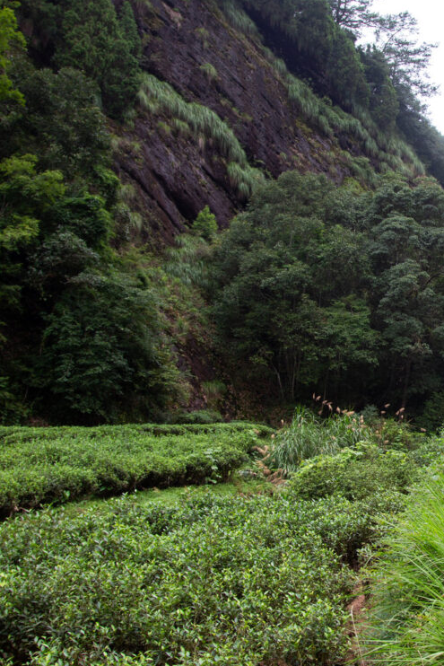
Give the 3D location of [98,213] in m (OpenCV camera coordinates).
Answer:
(-2.97, -2.88, 10.61)

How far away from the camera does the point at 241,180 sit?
2118 centimetres

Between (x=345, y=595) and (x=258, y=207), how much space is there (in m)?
15.9

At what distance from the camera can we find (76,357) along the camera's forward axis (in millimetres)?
9117

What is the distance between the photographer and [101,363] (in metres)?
8.97

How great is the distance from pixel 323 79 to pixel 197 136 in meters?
17.1

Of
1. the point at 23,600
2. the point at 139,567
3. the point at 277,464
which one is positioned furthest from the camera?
the point at 277,464

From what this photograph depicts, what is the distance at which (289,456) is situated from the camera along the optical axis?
25.8ft

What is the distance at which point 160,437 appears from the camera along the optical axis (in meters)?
8.04

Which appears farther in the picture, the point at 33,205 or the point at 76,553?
the point at 33,205

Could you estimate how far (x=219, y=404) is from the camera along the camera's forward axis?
555 inches

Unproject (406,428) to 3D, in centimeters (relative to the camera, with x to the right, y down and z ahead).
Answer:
(447, 230, 1112)

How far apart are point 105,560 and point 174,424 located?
762 centimetres

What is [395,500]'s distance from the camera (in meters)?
4.10

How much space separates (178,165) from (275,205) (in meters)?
5.00

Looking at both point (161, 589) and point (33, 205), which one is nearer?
point (161, 589)

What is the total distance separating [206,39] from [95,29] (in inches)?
420

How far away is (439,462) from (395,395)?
11.4 m

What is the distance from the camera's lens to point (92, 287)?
33.1ft

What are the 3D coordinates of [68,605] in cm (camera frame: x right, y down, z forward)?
(-76, 134, 226)

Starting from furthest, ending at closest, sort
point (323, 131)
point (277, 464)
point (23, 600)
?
point (323, 131) → point (277, 464) → point (23, 600)

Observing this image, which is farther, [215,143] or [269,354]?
[215,143]

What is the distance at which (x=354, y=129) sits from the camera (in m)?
31.4
